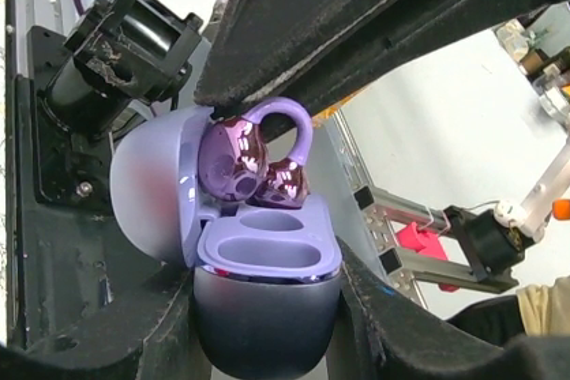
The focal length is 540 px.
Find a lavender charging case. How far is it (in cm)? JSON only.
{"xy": [267, 285], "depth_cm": 8.8}
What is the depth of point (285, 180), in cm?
12.0
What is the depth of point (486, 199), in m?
2.16
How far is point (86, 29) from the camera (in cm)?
38.2
